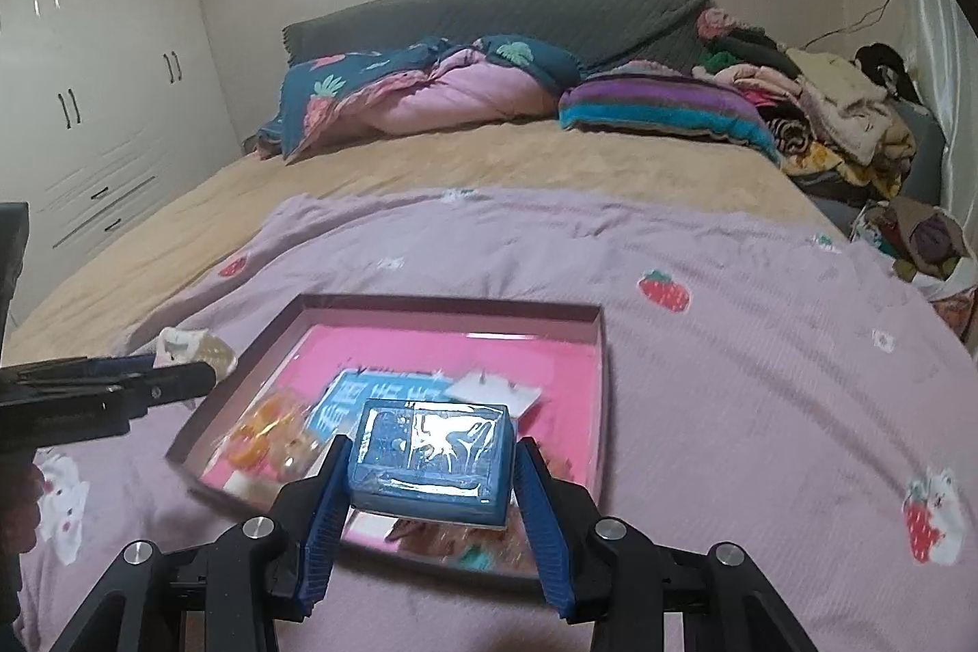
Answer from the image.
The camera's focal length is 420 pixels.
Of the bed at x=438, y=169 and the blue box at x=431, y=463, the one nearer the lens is the blue box.
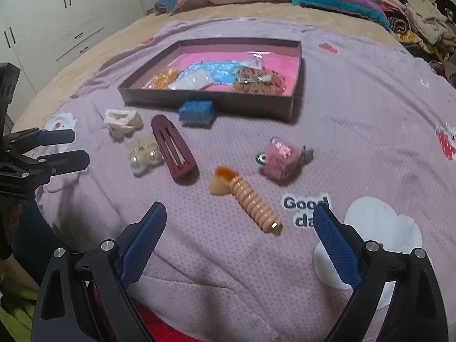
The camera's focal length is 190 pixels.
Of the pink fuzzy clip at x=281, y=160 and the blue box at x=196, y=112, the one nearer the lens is the pink fuzzy clip.
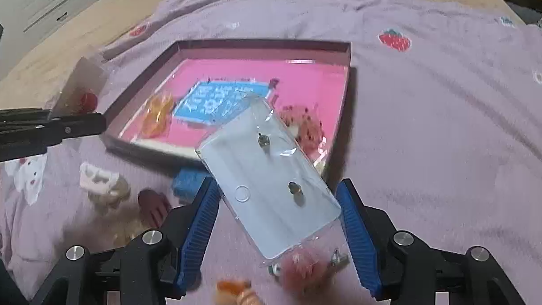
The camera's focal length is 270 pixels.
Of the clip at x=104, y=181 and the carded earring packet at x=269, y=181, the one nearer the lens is the carded earring packet.
